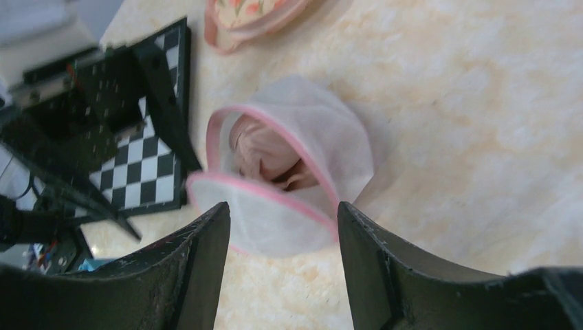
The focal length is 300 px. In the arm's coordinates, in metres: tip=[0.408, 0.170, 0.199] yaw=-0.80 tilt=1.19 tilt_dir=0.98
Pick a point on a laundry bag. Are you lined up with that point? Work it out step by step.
Laundry bag: pixel (290, 157)
Going straight down, the gripper lands at: (364, 229)
Gap right in the image ≈ -0.048 m
Gap up in the image ≈ 0.062 m
Image right, in the arm's axes = (cos(yaw), sin(yaw)) = (cos(-0.80), sin(-0.80)) = (0.697, -0.717)
Image up, in the arm's axes = (-sin(yaw), cos(yaw)) = (0.717, 0.697)
Move = gap right × image right + gap up × image up = -0.048 × (0.697, -0.717) + 0.062 × (0.717, 0.697) = (0.011, 0.078) m
New position = tip + move = (0.408, 0.170) + (0.011, 0.078) = (0.419, 0.248) m
Distance to move = √(0.011² + 0.078²) = 0.079 m
Lined up (within 0.02 m)? 0.079 ≥ 0.02, so no
